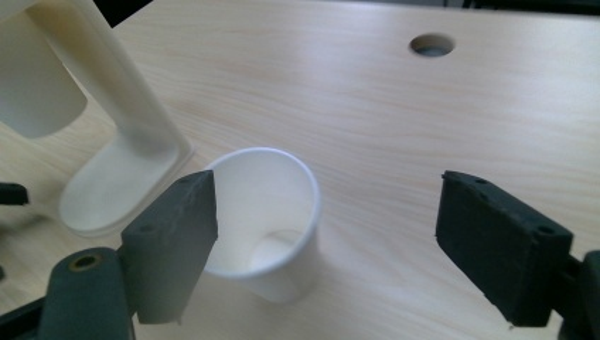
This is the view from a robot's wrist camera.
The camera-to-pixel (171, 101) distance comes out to thirty-nine centimetres.
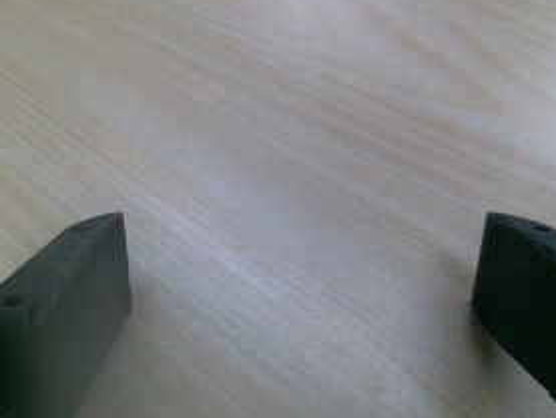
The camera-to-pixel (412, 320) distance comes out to ten centimetres.
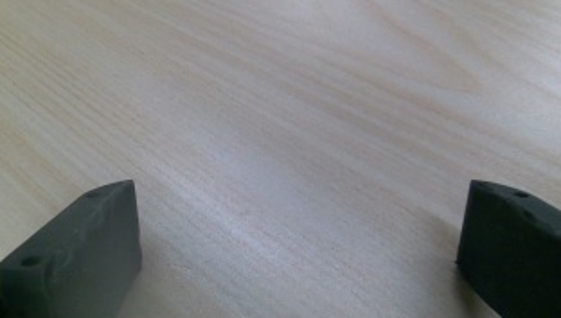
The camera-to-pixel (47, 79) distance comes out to thirteen centimetres.
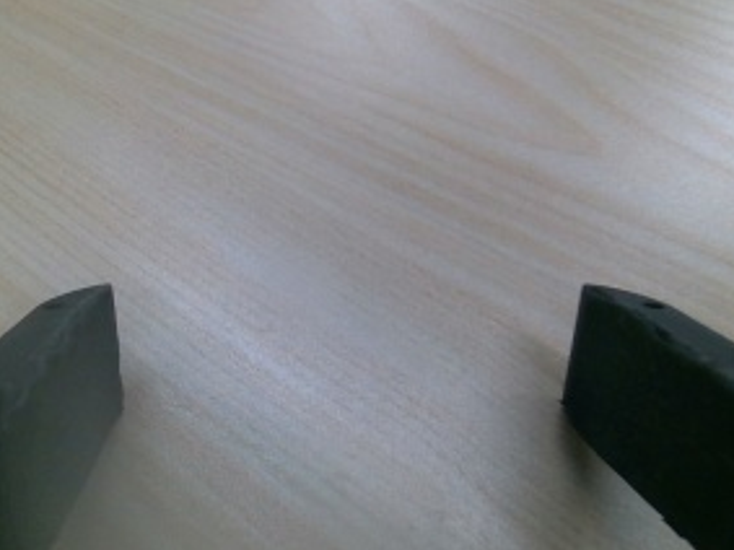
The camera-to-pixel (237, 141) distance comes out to thirteen centimetres.
